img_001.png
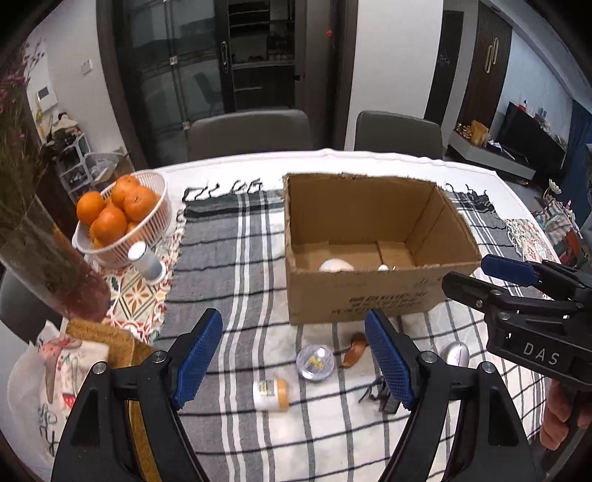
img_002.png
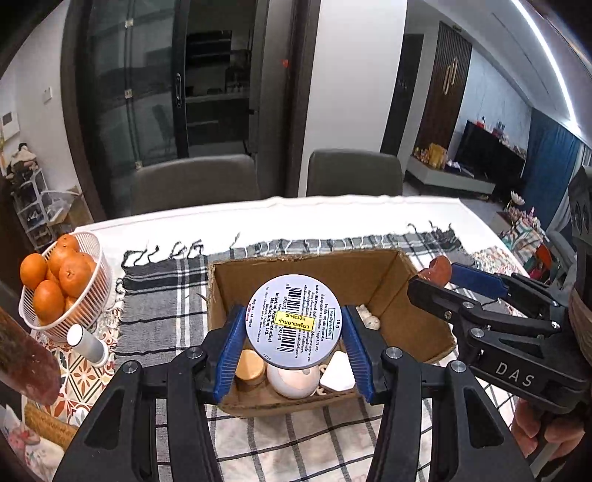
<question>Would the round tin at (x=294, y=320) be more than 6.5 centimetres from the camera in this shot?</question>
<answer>Yes</answer>
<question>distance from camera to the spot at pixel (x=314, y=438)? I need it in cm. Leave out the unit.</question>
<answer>22.3</answer>
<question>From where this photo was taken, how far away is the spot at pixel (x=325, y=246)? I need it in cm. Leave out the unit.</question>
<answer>48.8</answer>
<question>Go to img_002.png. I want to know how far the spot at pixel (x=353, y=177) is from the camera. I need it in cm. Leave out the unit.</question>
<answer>69.4</answer>
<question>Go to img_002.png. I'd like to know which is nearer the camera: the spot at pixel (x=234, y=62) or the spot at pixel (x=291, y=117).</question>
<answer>spot at pixel (x=291, y=117)</answer>
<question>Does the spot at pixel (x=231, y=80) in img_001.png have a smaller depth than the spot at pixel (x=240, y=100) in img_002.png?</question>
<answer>Yes</answer>
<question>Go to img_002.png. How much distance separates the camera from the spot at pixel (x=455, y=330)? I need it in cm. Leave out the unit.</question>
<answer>9.4</answer>
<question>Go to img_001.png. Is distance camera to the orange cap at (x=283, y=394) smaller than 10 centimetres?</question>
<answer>No</answer>
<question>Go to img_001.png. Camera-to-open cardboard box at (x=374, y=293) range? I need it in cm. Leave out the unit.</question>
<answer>23.2</answer>
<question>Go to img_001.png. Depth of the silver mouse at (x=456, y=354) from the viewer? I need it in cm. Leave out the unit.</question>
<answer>24.7</answer>
